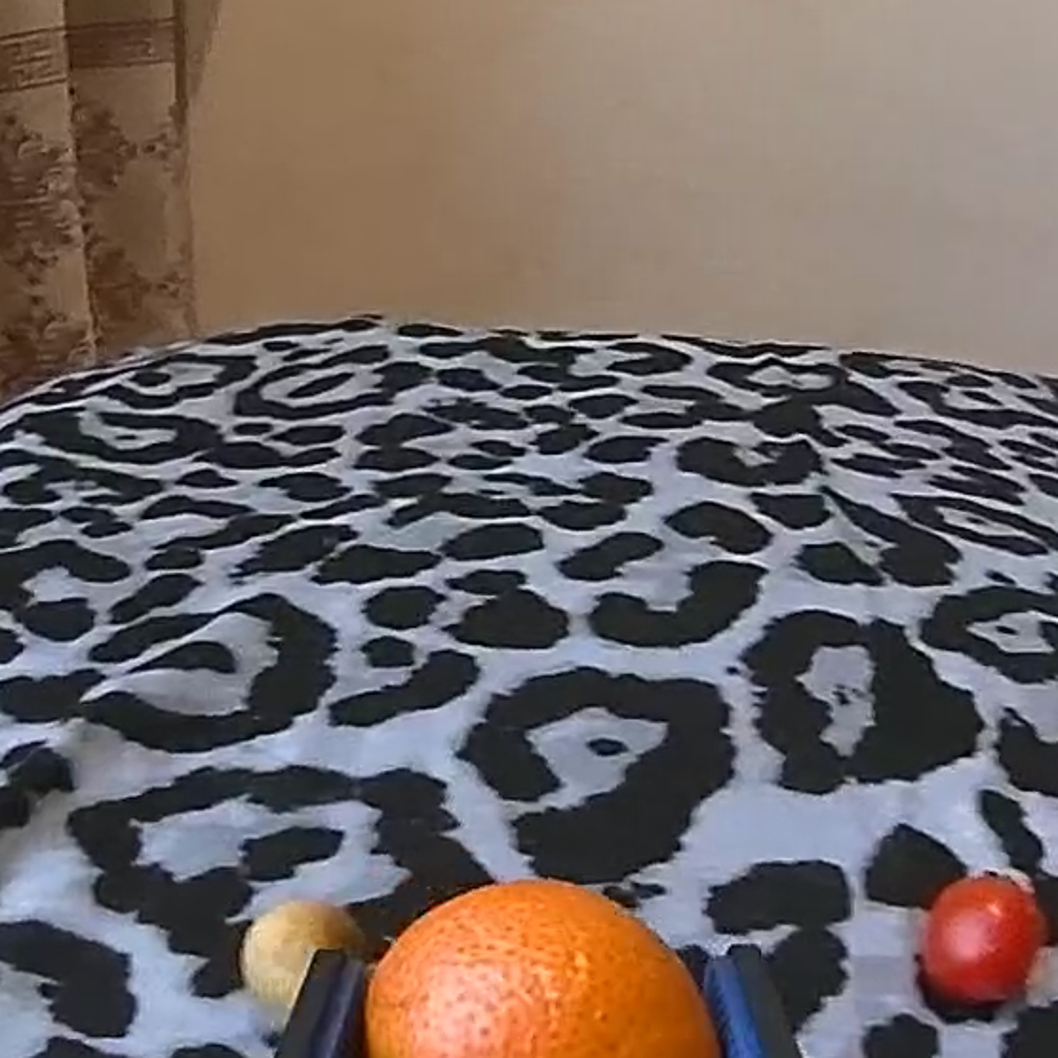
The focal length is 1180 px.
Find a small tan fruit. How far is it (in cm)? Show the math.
Position in the image: (278, 923)
Endpoints: (248, 990), (341, 908)
Apparent span = √((341 − 248)² + (990 − 908)²) = 124 px
Physical span ≈ 2.5 cm
Depth = focal length × physical span / apparent span = 1180 × 2.5 / 124 = 23.8 cm
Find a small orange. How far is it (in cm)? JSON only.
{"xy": [543, 1043], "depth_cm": 10.0}
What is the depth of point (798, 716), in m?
0.315
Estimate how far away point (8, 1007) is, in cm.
22.3
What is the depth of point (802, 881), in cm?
26.7
